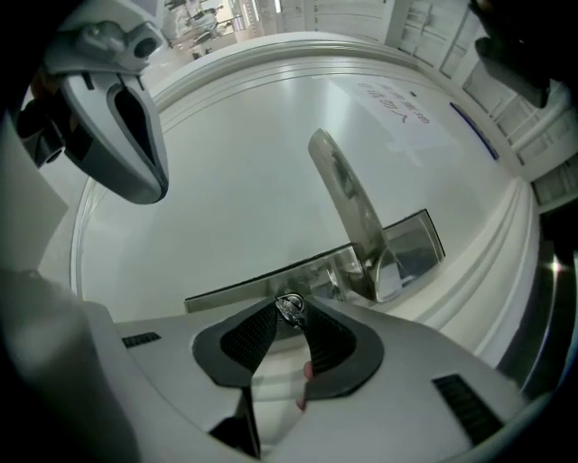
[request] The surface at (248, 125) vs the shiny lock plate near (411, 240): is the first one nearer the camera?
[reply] No
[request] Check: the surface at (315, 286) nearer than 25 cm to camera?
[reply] Yes
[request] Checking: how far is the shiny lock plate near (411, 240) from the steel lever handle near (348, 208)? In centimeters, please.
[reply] Going straight from the shiny lock plate near (411, 240) to the steel lever handle near (348, 208) covers 11.2 cm.
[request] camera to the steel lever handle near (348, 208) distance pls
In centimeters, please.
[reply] The depth of the steel lever handle near (348, 208) is 8.6 cm.
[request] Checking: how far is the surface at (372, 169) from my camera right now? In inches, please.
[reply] The distance from the camera to the surface at (372, 169) is 6.2 in.
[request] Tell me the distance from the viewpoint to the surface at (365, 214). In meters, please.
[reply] From where the picture was taken, the surface at (365, 214) is about 0.079 m away.
